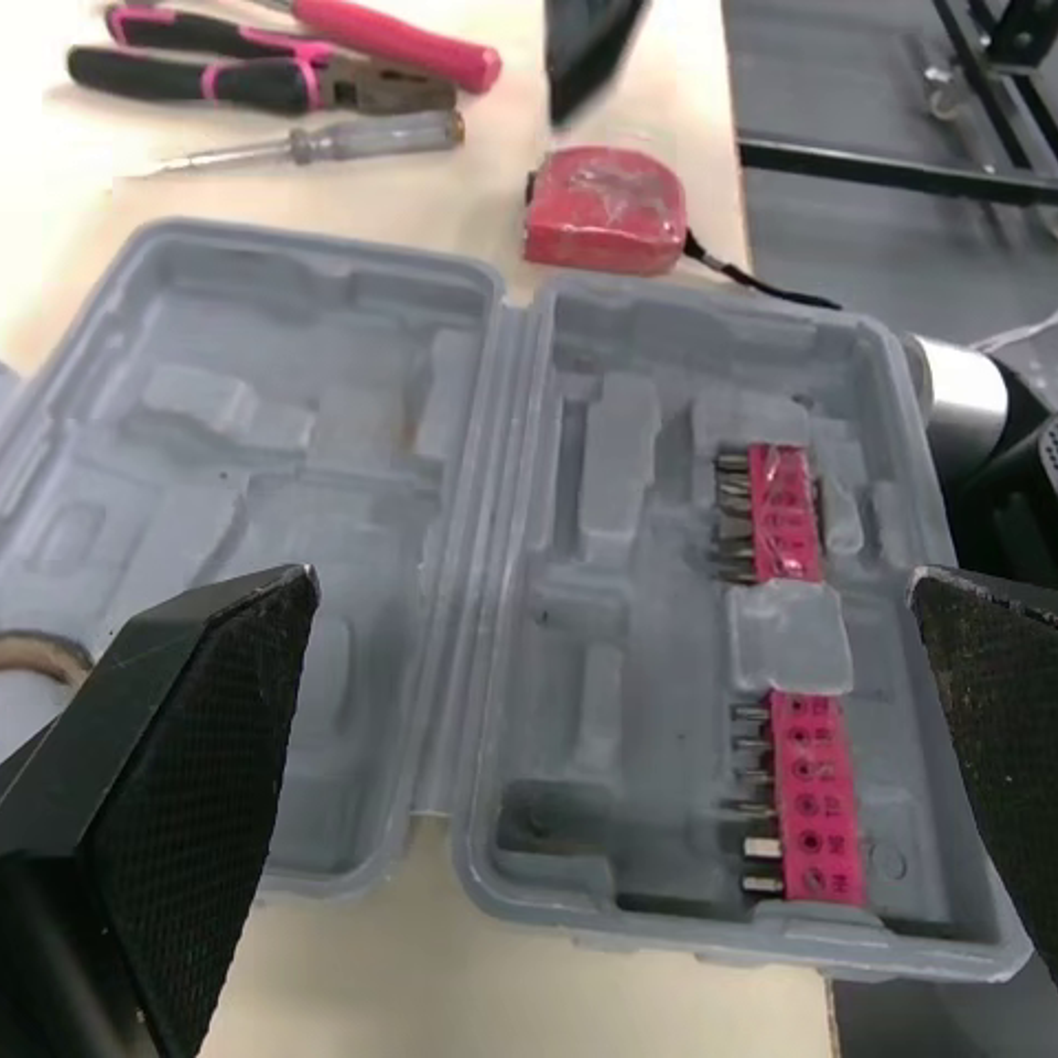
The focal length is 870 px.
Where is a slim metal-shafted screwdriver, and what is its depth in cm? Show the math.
Pixel: (435, 131)
Opposite edges: (178, 157), (463, 128)
Size in the image = √((463 − 178)² + (157 − 128)²) = 286 px
Physical size ≈ 11.1 cm
Depth = focal length × physical size / size in the image = 870 × 11.1 / 286 = 33.8 cm
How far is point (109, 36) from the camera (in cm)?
38.0
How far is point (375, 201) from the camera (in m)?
0.333
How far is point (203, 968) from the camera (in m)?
0.070
